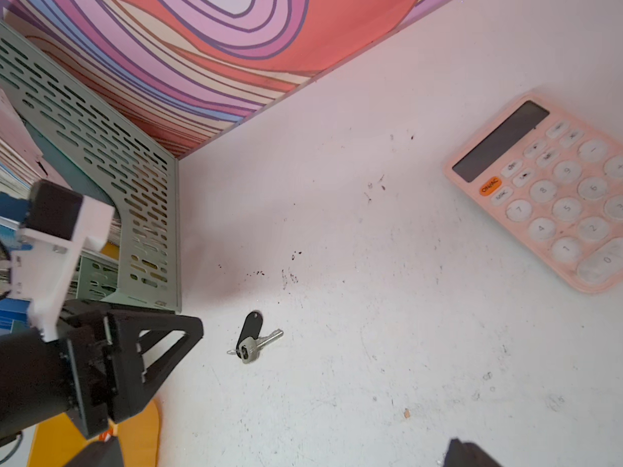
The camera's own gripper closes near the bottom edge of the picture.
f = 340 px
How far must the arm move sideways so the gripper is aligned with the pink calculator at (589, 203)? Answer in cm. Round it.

Approximately 21 cm to the right.

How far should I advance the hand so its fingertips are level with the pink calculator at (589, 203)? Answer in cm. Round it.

The pink calculator at (589, 203): 17 cm.

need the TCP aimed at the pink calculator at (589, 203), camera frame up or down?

In the picture, up.

